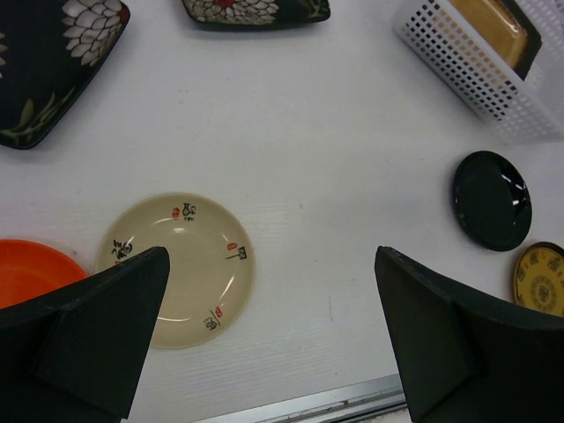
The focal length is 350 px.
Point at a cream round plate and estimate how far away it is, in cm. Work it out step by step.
Pixel: (206, 241)
Edges: (137, 204), (227, 327)
Apparent size = √((227 − 137)² + (327 − 204)²) = 152 px
Actual size ≈ 15.1 cm
Depth = focal length × actual size / apparent size = 350 × 15.1 / 152 = 34.8 cm
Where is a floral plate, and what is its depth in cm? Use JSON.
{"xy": [249, 18], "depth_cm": 41.5}
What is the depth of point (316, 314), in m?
0.390
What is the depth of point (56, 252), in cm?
30.3
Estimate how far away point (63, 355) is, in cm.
8.0
